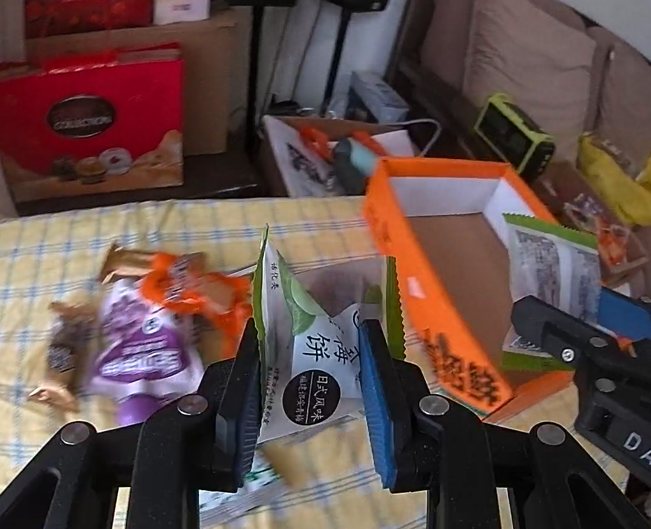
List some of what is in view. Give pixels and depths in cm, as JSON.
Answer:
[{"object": "sofa", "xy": [525, 57], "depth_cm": 79.8}, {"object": "box", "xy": [417, 261], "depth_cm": 29.0}, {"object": "green-edged white snack packet", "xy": [322, 324], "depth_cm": 11.4}, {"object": "purple packet", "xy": [142, 343], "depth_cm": 23.5}]

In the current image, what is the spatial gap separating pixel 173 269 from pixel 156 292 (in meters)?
0.03

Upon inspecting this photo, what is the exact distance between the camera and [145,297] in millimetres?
245

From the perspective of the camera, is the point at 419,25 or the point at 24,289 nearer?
the point at 24,289

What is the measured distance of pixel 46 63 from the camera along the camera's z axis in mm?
415

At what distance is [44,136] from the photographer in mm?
463

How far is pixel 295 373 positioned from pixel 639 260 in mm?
910

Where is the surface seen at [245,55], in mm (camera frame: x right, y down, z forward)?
(-197, -512, 855)

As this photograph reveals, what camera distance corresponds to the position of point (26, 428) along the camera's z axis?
19.2cm

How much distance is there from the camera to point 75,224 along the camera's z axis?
0.32 metres

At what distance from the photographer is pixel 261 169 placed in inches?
30.54

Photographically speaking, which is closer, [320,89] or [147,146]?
[147,146]

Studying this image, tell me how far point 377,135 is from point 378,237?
524 millimetres

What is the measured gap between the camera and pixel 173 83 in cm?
49.6

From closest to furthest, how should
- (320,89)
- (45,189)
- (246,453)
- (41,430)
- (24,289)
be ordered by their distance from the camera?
(246,453) < (41,430) < (24,289) < (45,189) < (320,89)

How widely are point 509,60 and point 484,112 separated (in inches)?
12.35

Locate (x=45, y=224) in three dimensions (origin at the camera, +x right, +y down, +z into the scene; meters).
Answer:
(-0.269, -0.033, 0.307)

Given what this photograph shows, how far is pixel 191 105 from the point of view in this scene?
62.2 cm
